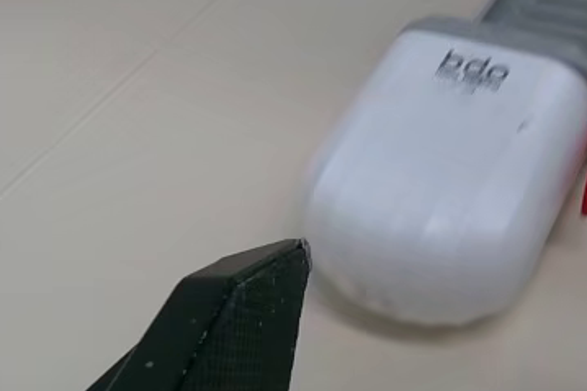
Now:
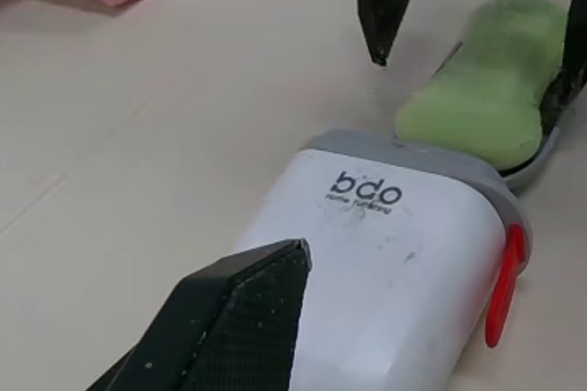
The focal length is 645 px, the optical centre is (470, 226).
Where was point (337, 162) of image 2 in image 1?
[443, 43]
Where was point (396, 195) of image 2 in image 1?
[503, 72]
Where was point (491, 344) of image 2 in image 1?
[583, 213]
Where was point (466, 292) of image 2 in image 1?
[565, 165]
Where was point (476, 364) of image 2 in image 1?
[566, 233]
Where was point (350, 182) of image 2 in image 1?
[458, 60]
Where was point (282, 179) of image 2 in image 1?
[387, 58]
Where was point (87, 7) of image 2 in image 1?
out of view
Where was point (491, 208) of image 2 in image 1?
out of view
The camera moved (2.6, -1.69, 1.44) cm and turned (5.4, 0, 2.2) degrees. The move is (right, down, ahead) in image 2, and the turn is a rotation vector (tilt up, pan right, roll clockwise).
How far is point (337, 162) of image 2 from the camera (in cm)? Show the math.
Match in image 1: (443, 43)
Lens distortion: small
Without the rotation = (443, 43) rotated by (-5.4, 0, -2.2) degrees = (438, 108)
Parallax in x = 438 - 337 = 101 px
Pixels from centre = 438 - 470 = -32 px
Depth = (focal length * move right - pixels from centre * move ahead) / parallax = (645 * 2.6 - (-32) * 1.44) / 101 = (1677 - (-46.08)) / 101 = 1723.08 / 101 = 17.1 cm
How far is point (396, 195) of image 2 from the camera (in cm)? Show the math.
Match in image 1: (503, 72)
Lens distortion: small
Without the rotation = (503, 72) rotated by (-5.4, 0, -2.2) degrees = (498, 134)
Parallax in x = 498 - 396 = 102 px
Pixels from centre = 498 - 470 = 28 px
Depth = (focal length * move right - pixels from centre * move ahead) / parallax = (645 * 2.6 - 28 * 1.44) / 102 = (1677 - 40.32) / 102 = 1636.68 / 102 = 16.0 cm
